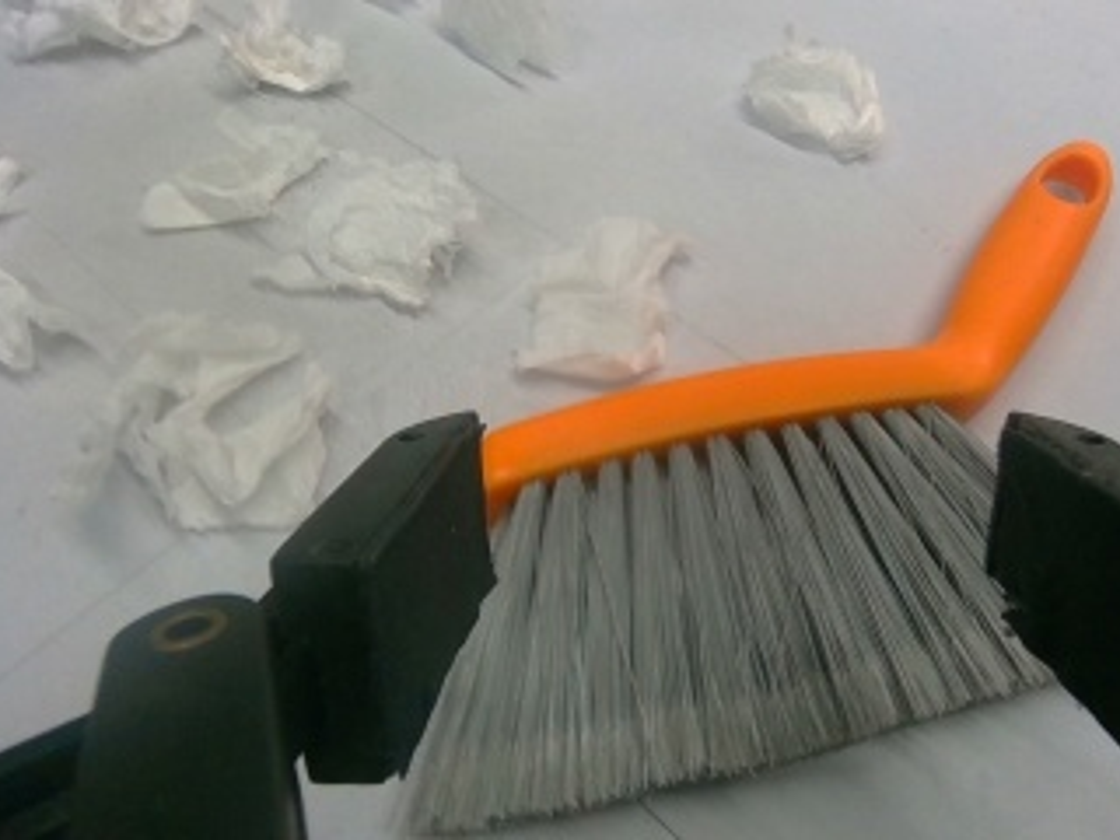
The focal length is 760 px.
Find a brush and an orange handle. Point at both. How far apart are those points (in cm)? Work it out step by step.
Brush: pixel (740, 607), depth: about 13.3 cm
Orange handle: pixel (761, 393), depth: about 16.5 cm
Difference in the image plane: about 3.9 cm
Depth difference = 16.5 - 13.3 = 3.2 cm
Straight-line distance = sqrt(difference in the image plane^2 + depth difference^2) = sqrt(3.9^2 + 3.2^2) = 5.0 cm
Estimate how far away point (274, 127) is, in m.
0.23
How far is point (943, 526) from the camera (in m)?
0.14
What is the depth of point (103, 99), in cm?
24.1
